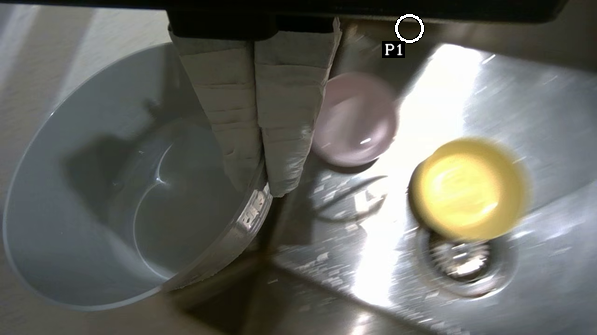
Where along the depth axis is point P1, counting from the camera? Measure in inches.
18.0 inches
